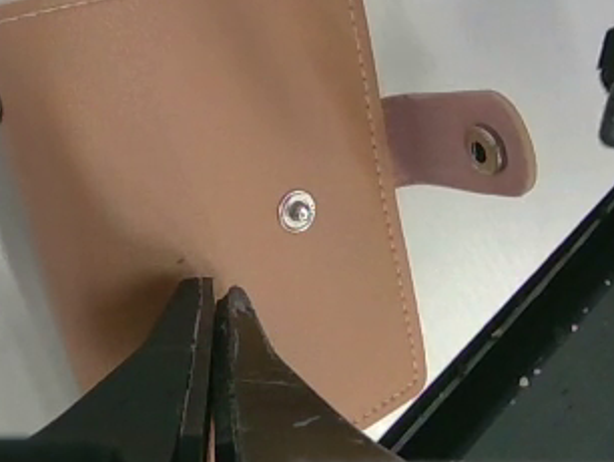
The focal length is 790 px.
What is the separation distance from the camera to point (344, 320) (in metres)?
0.172

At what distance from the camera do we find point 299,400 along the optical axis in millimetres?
91

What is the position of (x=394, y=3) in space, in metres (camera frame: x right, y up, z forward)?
(0.020, 0.054, 0.189)

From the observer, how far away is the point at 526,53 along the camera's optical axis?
217 mm

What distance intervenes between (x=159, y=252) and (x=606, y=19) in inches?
6.19

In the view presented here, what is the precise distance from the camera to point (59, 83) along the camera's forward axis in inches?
5.11

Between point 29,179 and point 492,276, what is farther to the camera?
point 492,276

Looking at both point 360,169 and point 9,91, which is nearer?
point 9,91

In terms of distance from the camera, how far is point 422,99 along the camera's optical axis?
16.6 centimetres

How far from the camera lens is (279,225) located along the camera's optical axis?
159 mm

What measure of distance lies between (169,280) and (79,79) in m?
0.041

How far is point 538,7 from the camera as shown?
0.713ft

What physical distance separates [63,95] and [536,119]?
13.8 cm

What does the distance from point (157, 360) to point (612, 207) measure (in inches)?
7.32

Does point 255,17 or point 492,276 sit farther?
point 492,276

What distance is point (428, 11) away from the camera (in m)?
0.196

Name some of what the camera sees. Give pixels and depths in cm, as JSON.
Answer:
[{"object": "closed holder", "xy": [195, 127], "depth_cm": 14.5}]

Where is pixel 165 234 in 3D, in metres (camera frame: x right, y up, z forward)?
(-0.027, -0.001, 0.145)
